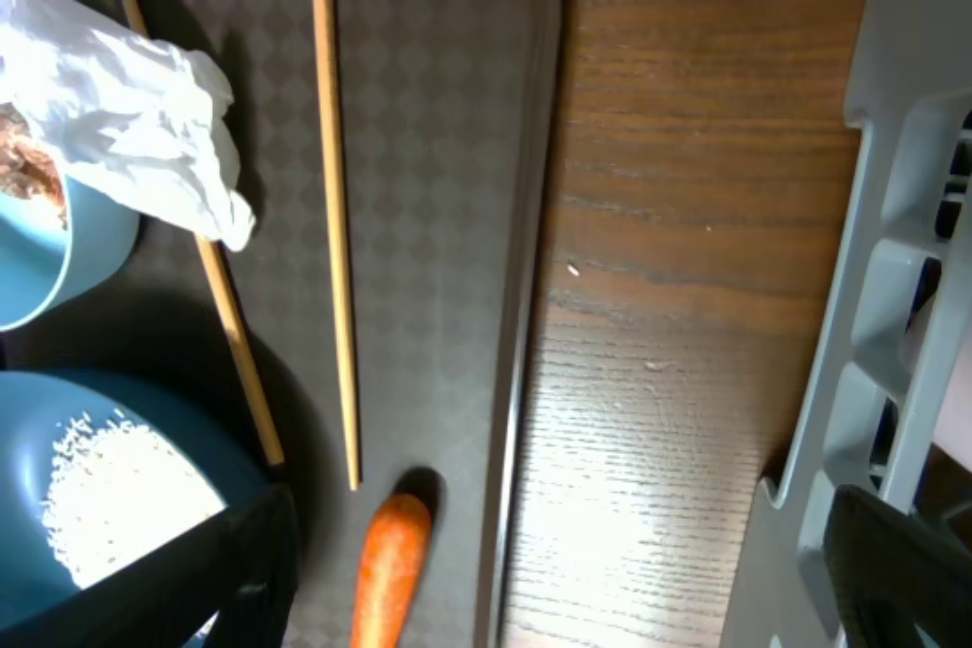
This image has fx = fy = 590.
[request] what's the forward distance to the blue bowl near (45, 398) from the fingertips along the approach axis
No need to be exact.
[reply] Around 7 in to go.
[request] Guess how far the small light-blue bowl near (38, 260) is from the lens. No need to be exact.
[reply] Around 11 in.
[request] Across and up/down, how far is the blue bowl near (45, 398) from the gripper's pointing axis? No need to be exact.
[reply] Go 10 in to the left and 3 in down.
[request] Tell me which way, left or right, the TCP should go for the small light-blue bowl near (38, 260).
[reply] Confirmed: left.
